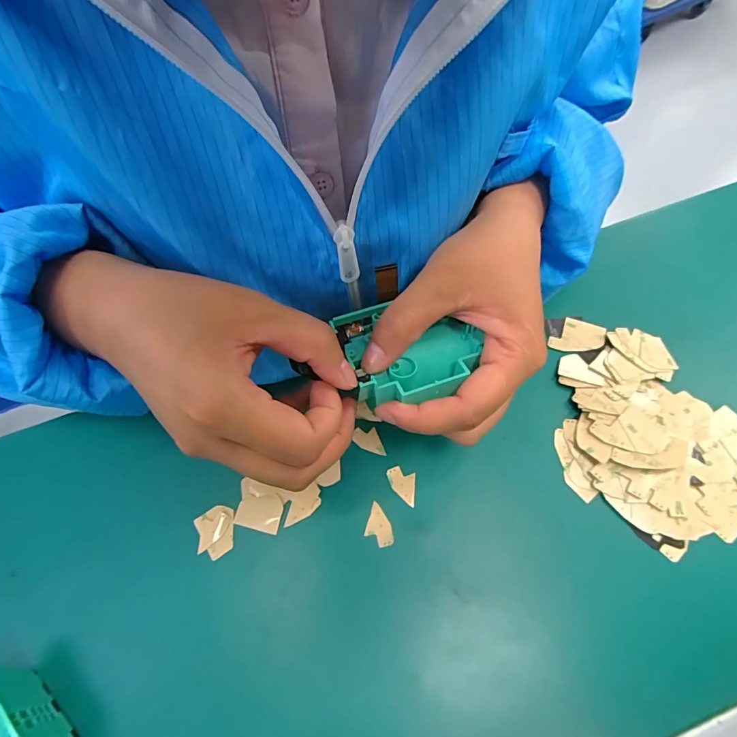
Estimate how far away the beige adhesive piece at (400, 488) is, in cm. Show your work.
Endpoints: (387, 469), (414, 507)
True size ≈ 3.0 cm
Size in pixels = √((414 − 387)² + (507 − 469)²) = 47 px
Focal length ≈ 420 px
Depth = focal length × true size / size in pixels = 420 × 3.0 / 47 = 26.8 cm
